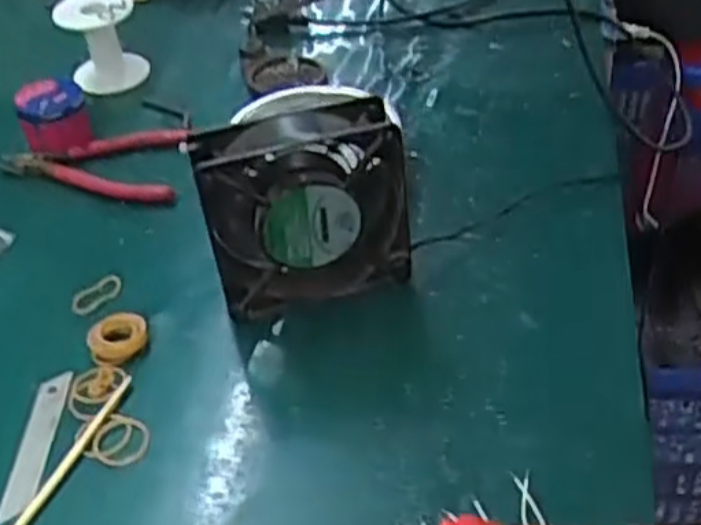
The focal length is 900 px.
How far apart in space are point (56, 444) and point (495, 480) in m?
0.243

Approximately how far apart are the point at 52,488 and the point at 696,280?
3.812ft

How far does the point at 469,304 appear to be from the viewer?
0.569 m

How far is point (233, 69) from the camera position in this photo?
2.705 ft

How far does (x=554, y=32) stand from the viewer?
2.638 feet

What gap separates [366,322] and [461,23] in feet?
1.236

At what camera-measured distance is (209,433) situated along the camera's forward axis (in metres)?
0.512

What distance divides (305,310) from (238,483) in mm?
135

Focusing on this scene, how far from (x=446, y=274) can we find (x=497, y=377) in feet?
0.303

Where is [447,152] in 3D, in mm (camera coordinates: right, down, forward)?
(75, -84, 689)

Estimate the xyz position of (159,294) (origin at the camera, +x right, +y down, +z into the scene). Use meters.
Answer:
(-0.123, 0.020, 0.596)

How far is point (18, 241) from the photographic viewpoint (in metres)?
0.648

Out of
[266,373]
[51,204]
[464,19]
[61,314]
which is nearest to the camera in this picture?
[266,373]

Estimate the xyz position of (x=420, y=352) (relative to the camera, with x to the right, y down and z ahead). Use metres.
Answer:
(0.042, 0.054, 0.540)

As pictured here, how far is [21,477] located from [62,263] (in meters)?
0.186

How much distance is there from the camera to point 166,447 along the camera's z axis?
20.02 inches

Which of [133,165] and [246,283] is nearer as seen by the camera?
[246,283]

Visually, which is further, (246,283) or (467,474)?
(246,283)

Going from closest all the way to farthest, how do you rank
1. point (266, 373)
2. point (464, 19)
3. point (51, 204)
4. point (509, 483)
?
point (509, 483) → point (266, 373) → point (51, 204) → point (464, 19)

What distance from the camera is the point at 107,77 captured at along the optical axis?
0.842 meters

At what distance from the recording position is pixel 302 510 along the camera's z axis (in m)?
0.463

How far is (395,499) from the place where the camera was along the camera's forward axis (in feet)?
1.526
